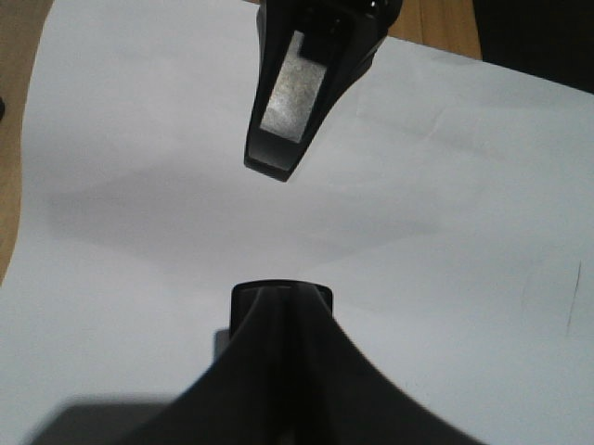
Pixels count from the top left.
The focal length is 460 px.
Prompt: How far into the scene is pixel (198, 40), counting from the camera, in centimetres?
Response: About 29.4 cm.

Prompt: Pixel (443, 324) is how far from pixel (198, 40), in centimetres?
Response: It comes to 22.1 cm.

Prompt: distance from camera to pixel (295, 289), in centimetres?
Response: Roughly 11.2 cm.

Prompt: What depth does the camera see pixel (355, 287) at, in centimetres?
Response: It's about 22.5 cm away.

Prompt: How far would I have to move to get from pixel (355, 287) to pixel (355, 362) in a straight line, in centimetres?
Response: My estimate is 14.7 cm.

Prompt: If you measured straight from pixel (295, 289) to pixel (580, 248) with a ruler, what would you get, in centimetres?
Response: approx 22.0 cm

